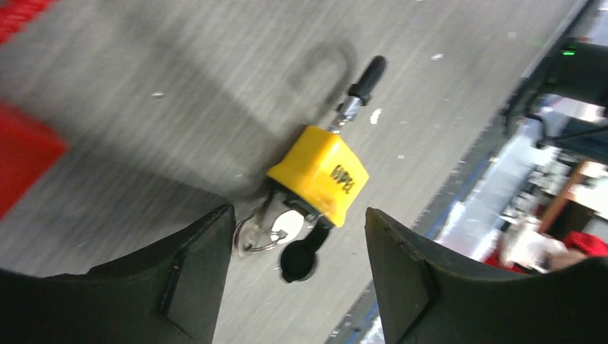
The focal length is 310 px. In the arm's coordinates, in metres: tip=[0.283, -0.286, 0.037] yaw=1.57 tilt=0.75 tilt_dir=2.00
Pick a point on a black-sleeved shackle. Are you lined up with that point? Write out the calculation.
Black-sleeved shackle: pixel (361, 80)
Where the gripper would land, going straight down: (292, 207)
Offset right in the picture ~ 0.033 m
Offset up in the picture ~ 0.057 m
Picture right, in the arm's axes = (cos(yaw), sin(yaw)) = (cos(1.57), sin(1.57)) = (0.001, 1.000)
Picture up, in the arm's axes = (-sin(yaw), cos(yaw)) = (-1.000, 0.001)
Move = offset right * picture right + offset up * picture up = 0.033 * (0.001, 1.000) + 0.057 * (-1.000, 0.001) = (-0.057, 0.033) m
New position = tip + move = (0.283, -0.286) + (-0.057, 0.033) = (0.226, -0.253) m
Length of the move = sqrt((-0.057)**2 + 0.033**2) = 0.066 m
Lined up (within 0.02 m)? 0.066 >= 0.02, so no
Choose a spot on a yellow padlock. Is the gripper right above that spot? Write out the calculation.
Yellow padlock: pixel (317, 174)
Where the gripper would land, going straight down: (292, 207)
Offset right in the picture ~ 0.010 m
Offset up in the picture ~ 0.018 m
Picture right, in the arm's axes = (cos(yaw), sin(yaw)) = (cos(1.57), sin(1.57)) = (0.001, 1.000)
Picture up, in the arm's axes = (-sin(yaw), cos(yaw)) = (-1.000, 0.001)
Move = offset right * picture right + offset up * picture up = 0.010 * (0.001, 1.000) + 0.018 * (-1.000, 0.001) = (-0.018, 0.010) m
New position = tip + move = (0.283, -0.286) + (-0.018, 0.010) = (0.265, -0.276) m
Length of the move = sqrt((-0.018)**2 + 0.010**2) = 0.021 m
Lined up (within 0.02 m)? 0.021 >= 0.02, so no
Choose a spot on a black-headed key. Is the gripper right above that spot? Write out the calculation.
Black-headed key: pixel (300, 260)
Where the gripper would land, going straight down: (292, 207)
Offset right in the picture ~ 0.003 m
Offset up in the picture ~ -0.040 m
Picture right, in the arm's axes = (cos(yaw), sin(yaw)) = (cos(1.57), sin(1.57)) = (0.001, 1.000)
Picture up, in the arm's axes = (-sin(yaw), cos(yaw)) = (-1.000, 0.001)
Move = offset right * picture right + offset up * picture up = 0.003 * (0.001, 1.000) + (-0.040) * (-1.000, 0.001) = (0.040, 0.003) m
New position = tip + move = (0.283, -0.286) + (0.040, 0.003) = (0.323, -0.283) m
Length of the move = sqrt(0.040**2 + 0.003**2) = 0.040 m
Lined up (within 0.02 m)? 0.040 >= 0.02, so no
